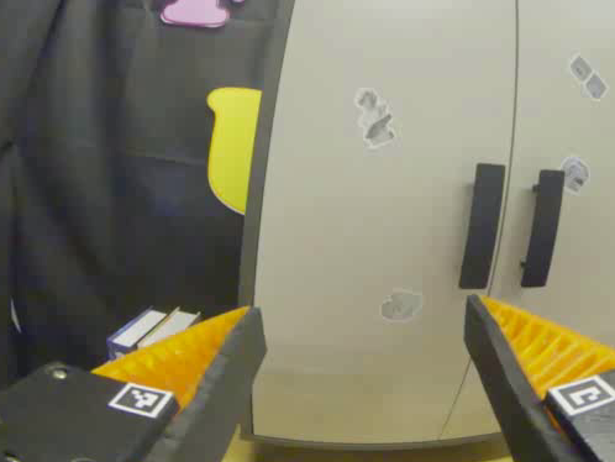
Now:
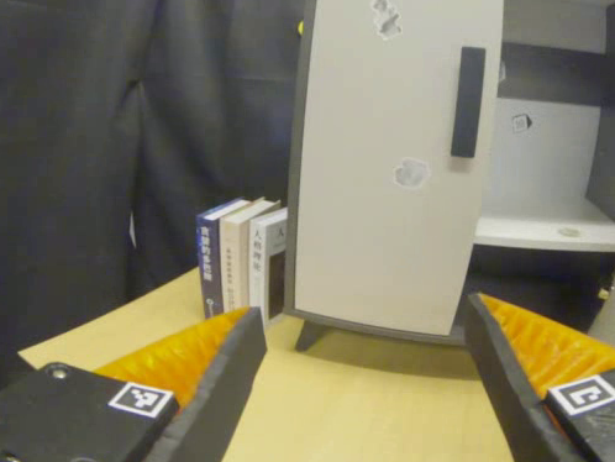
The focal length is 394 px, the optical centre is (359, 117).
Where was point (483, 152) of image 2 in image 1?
[485, 277]
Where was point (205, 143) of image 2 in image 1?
[91, 230]
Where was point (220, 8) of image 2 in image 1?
[113, 62]
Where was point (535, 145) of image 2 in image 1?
hidden
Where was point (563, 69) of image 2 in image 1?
hidden
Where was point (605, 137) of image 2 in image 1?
hidden
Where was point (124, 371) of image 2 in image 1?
on the gripper
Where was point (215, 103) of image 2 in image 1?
[100, 178]
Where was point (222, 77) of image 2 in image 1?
[110, 147]
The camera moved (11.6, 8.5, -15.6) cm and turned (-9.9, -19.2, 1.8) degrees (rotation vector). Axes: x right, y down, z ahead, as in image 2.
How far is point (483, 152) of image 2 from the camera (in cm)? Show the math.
Match in image 1: (485, 277)
Lens distortion: too large to triangulate
Estimated depth ≈ 52.9 cm
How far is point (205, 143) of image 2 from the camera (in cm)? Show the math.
Match in image 1: (91, 230)
Lens distortion: too large to triangulate
Estimated depth ≈ 122.0 cm
